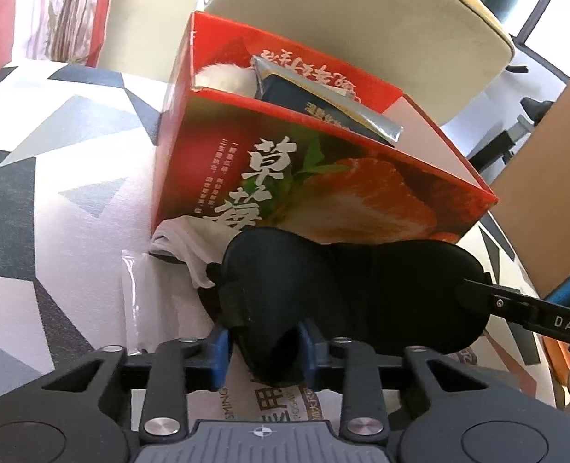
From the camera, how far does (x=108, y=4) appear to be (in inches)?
23.39

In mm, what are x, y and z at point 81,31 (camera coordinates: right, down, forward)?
(-400, -411, 516)

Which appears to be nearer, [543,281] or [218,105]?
[218,105]

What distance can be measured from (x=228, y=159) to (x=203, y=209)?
45 millimetres

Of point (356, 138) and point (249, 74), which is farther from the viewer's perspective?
point (249, 74)

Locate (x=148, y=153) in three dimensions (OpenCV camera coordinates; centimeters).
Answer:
(-13.5, -7.9, 32.0)

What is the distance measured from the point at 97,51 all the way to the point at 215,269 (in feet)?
2.444

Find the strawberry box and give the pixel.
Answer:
(316, 191)

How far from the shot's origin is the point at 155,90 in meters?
0.416

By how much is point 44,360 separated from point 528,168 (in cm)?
89.8

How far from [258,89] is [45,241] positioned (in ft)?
0.743

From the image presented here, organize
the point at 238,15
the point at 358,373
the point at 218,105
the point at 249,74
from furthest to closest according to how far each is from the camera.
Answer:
the point at 238,15
the point at 249,74
the point at 218,105
the point at 358,373

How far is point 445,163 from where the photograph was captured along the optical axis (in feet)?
1.206

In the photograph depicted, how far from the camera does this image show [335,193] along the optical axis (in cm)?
25.3

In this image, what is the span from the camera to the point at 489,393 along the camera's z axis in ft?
0.208

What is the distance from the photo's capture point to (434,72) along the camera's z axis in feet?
1.454

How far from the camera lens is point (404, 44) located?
1.308ft

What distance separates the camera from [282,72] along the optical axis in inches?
11.22
